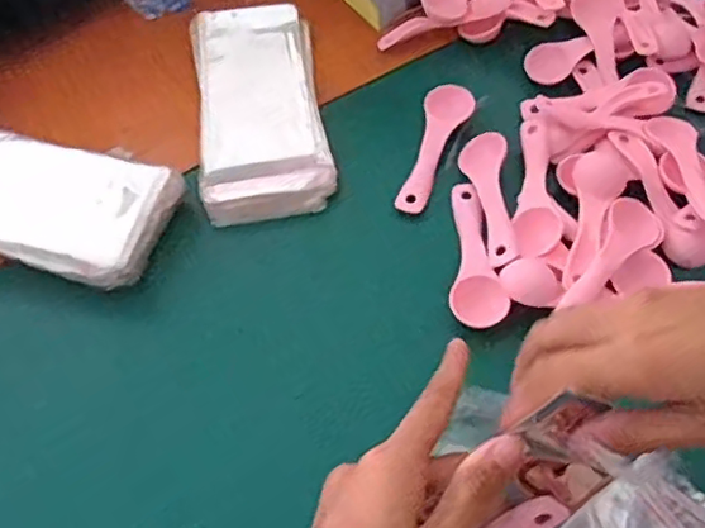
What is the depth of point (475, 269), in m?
0.470
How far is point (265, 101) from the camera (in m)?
0.543
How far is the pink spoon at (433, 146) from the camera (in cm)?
53.6
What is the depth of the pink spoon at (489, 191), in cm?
50.2
